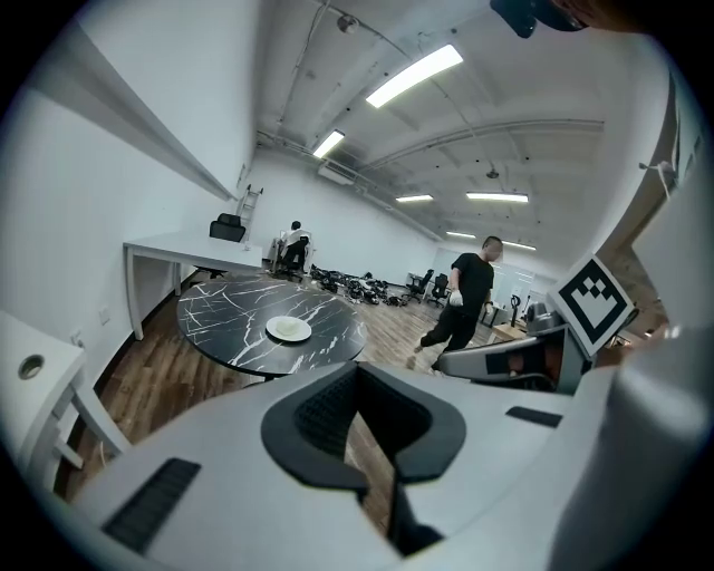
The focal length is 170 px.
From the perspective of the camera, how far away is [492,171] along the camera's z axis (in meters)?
1.926

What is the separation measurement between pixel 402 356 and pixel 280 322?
1745 mm

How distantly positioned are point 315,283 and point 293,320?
3.268 meters

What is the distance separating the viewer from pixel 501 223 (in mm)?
4742

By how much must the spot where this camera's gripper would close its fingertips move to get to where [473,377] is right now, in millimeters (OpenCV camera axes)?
(103, 35, 17)

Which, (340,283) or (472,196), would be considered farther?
(340,283)

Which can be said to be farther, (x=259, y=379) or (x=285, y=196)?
(x=285, y=196)

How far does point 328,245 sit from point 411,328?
341.3 centimetres

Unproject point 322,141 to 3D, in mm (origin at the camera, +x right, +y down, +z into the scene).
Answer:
(-598, -2641, 2567)

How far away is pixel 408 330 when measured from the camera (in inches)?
109.43

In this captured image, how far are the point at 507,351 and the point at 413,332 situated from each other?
286.3 cm

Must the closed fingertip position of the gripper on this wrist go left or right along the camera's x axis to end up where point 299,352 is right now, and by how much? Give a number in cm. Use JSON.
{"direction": "left", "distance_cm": 16.9}

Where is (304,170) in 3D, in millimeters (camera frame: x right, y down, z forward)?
(-1413, -3128, 4061)

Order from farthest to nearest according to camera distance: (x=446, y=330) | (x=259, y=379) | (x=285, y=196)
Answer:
(x=285, y=196)
(x=446, y=330)
(x=259, y=379)

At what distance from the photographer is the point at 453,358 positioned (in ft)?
0.487

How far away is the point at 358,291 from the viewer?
150.46 inches

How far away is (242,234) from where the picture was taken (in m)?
2.113

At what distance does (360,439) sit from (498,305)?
20.476 ft

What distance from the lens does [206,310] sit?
46.8cm

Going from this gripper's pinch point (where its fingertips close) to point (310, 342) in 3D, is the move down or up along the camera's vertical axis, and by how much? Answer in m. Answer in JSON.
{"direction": "down", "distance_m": 0.141}

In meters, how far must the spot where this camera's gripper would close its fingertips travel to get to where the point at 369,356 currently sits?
1.796

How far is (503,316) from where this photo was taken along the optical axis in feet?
15.368

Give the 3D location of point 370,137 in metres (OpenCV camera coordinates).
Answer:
(0.329, -3.048, 2.889)

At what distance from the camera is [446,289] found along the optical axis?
5571 mm

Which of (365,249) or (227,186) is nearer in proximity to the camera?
(227,186)

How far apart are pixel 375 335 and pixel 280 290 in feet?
5.588

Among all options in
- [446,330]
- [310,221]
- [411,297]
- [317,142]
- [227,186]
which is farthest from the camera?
[411,297]
